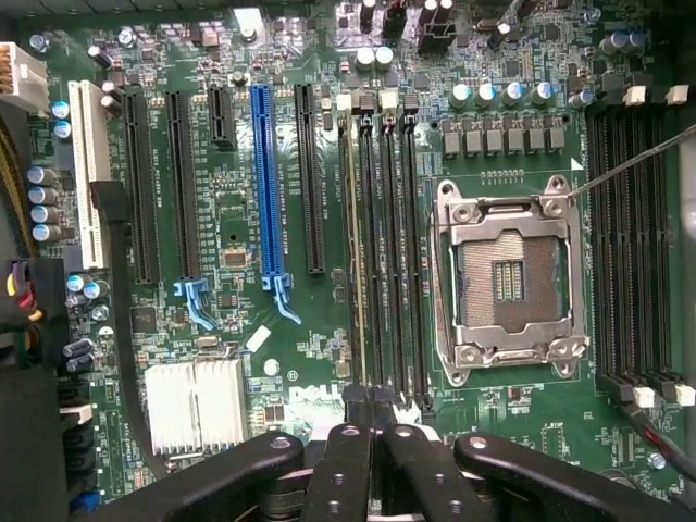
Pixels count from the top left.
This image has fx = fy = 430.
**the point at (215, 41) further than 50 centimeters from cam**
No

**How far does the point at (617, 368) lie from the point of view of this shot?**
21.5 centimeters.

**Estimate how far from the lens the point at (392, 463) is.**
Estimated at 9.9 centimeters.

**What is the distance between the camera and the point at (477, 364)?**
Looks like 21.2 centimeters.

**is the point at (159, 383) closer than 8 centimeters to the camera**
No

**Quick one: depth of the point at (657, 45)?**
Looks like 21.4 centimeters.

